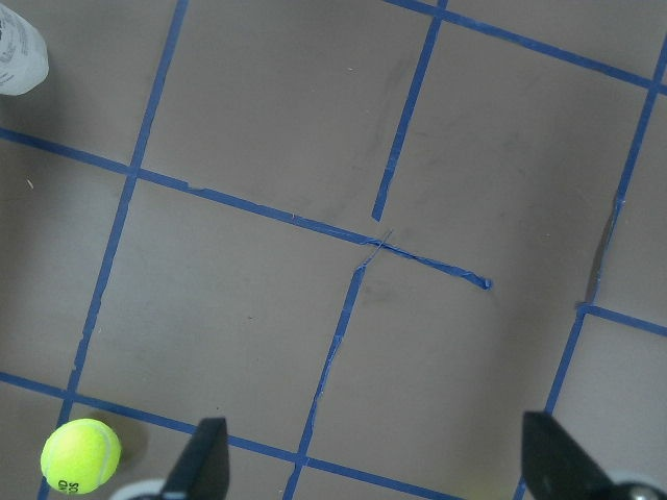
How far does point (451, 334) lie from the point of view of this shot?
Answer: Around 502 millimetres
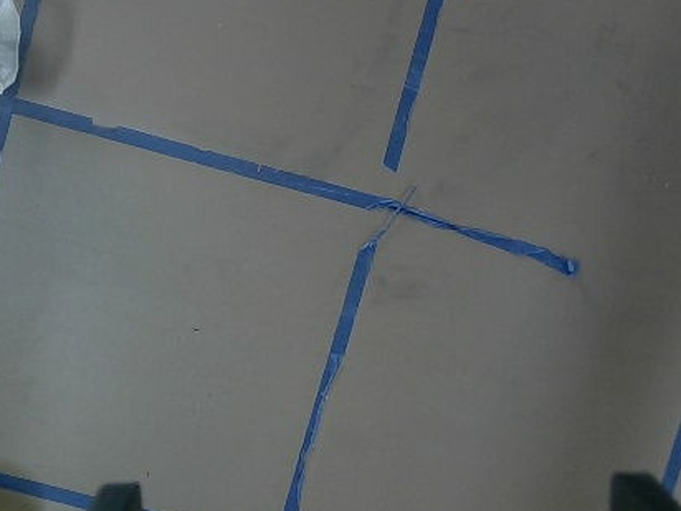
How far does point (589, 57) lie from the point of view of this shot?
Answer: Around 487 millimetres
